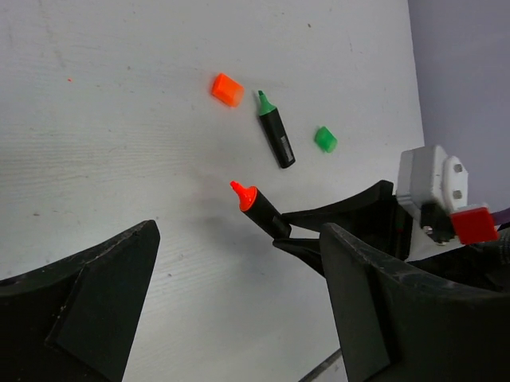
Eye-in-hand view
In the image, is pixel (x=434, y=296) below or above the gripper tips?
Pixel (x=434, y=296) appears below the gripper tips in the image.

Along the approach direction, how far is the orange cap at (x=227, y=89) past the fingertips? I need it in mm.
Along the tool axis, the orange cap at (x=227, y=89) sits beyond the tool tip by 219 mm.

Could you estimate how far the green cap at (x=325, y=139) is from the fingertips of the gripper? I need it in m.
Measured at the fingertips, my distance to the green cap at (x=325, y=139) is 0.333 m.

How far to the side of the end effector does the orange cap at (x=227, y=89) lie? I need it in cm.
In the left-right direction, the orange cap at (x=227, y=89) is displaced from the claw by 2.0 cm to the left.

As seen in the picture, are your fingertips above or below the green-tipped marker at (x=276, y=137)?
In the picture, the fingertips are below the green-tipped marker at (x=276, y=137).

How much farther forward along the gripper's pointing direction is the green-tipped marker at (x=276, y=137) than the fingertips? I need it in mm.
Only counting the approach direction, the green-tipped marker at (x=276, y=137) is forward of the fingertip plane by 213 mm.

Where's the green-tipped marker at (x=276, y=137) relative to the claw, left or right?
Aligning the TCP with the green-tipped marker at (x=276, y=137) requires a shift to the right.

